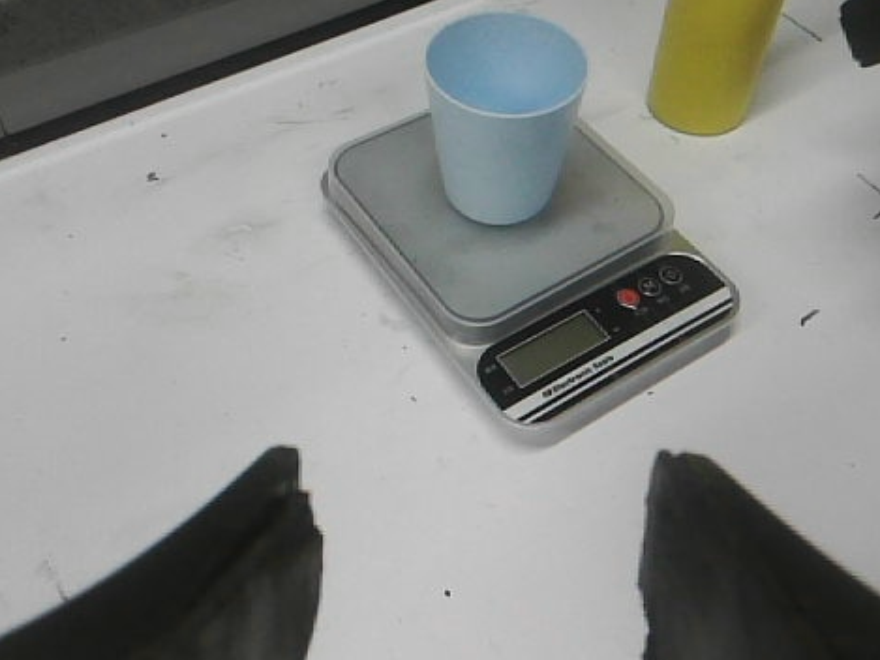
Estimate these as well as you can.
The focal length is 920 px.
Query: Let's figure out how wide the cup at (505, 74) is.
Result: 6.5 cm wide.
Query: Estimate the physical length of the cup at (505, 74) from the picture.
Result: Estimated 10.0 cm.
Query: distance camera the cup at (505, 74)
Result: About 45.5 cm.
